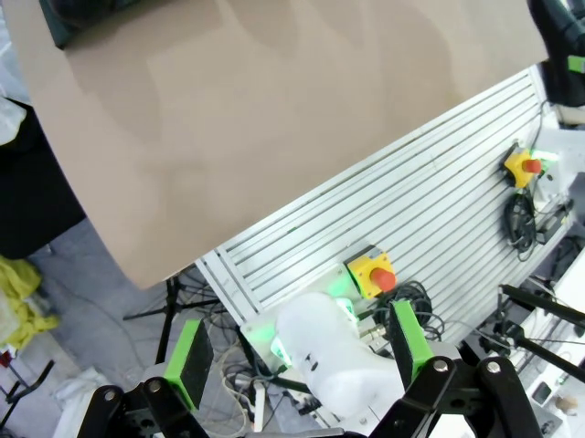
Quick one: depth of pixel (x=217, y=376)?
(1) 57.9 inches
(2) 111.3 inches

1

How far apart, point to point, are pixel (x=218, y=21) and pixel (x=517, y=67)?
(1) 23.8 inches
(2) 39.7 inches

1

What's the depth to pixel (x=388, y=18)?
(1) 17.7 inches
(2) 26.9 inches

1

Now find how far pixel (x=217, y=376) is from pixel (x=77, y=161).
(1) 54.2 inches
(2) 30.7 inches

1

